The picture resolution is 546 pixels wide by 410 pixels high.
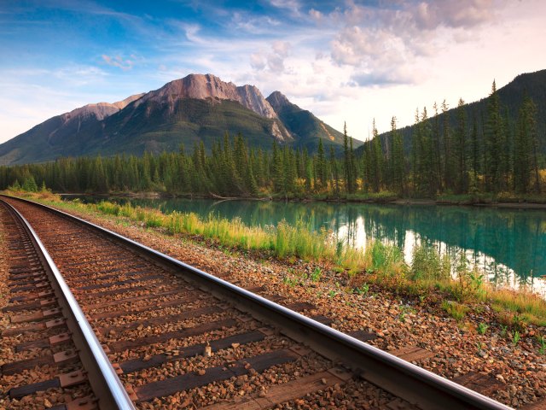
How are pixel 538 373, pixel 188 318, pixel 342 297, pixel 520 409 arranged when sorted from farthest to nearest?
pixel 342 297 → pixel 188 318 → pixel 538 373 → pixel 520 409

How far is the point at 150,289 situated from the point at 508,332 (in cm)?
534

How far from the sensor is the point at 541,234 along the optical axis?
26.6 m

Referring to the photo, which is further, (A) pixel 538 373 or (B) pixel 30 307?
(B) pixel 30 307

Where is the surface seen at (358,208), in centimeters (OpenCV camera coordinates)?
(1269, 57, 5559)

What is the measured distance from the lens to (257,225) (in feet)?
92.8

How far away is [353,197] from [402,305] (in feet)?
230

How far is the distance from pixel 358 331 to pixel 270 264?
5445mm

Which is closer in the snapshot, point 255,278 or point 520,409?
point 520,409

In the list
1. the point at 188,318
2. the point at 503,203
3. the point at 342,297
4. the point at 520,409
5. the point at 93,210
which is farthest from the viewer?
the point at 503,203

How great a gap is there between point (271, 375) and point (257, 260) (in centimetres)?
712

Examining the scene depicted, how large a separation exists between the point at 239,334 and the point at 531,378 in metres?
2.67

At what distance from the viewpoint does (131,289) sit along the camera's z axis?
5.92 m

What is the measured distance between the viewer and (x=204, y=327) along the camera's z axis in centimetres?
414

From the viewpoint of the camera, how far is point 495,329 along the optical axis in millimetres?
5621

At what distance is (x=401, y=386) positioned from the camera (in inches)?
110

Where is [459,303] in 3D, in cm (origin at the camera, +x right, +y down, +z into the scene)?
(333, 176, 671)

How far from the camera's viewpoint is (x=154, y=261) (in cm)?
788

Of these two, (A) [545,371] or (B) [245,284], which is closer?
(A) [545,371]

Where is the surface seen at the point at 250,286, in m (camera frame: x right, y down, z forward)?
(-0.36, 1.30, 6.00)

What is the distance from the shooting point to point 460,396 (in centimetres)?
242

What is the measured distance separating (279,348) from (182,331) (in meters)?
1.14

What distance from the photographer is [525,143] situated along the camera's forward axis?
6012 centimetres
